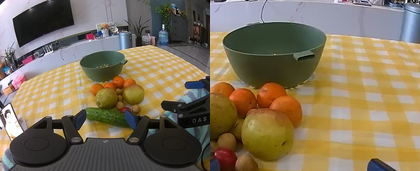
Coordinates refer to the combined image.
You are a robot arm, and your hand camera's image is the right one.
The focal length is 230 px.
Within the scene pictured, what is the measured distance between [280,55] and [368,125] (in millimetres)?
171

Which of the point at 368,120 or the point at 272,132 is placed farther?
the point at 368,120

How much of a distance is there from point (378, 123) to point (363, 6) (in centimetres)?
157.7

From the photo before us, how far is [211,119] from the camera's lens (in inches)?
10.25

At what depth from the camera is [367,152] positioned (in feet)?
0.95

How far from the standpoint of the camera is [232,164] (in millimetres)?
242

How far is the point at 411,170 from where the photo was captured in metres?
0.26

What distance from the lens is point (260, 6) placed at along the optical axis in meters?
1.75

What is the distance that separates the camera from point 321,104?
14.81 inches

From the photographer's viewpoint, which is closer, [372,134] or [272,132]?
[272,132]

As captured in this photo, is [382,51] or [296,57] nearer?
[296,57]

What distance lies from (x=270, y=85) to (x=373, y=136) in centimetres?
17.0

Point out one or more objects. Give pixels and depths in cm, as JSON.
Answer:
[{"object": "red cherry tomato", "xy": [225, 159], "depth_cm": 24.0}, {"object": "checked tabletop", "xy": [404, 113], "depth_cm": 36.6}]

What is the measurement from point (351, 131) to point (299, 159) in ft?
0.30

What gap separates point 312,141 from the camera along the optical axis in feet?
0.99

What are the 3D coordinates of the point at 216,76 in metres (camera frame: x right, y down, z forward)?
(-0.204, -0.022, 0.447)

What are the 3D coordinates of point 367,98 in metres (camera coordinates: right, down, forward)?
(0.093, 0.022, 0.401)

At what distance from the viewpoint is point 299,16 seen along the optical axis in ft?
5.87
